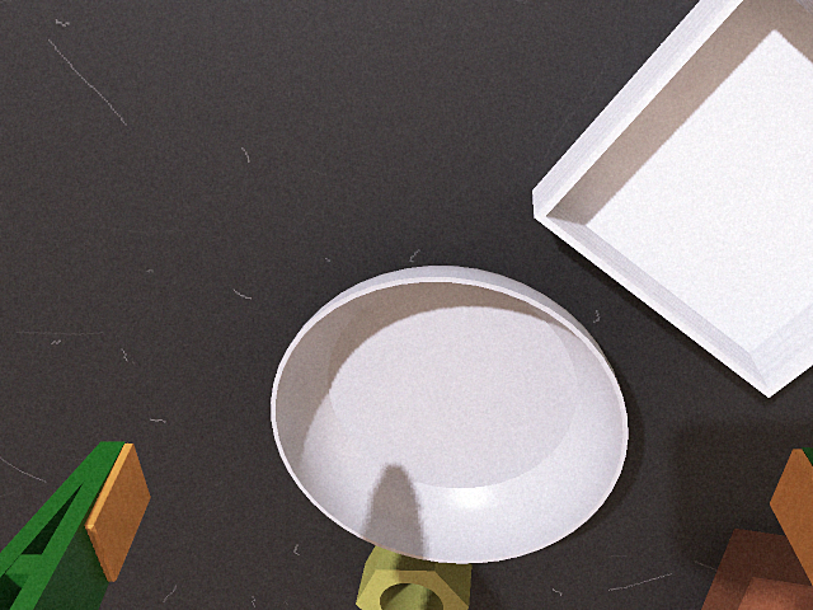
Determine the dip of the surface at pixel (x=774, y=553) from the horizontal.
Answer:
90 deg
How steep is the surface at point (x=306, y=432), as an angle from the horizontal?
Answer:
61 deg
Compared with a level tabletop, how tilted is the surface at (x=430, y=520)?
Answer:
60 deg
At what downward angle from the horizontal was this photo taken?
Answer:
61 deg
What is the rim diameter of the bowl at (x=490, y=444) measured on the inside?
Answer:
0.089 metres
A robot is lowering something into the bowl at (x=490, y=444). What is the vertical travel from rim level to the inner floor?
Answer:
0.019 metres
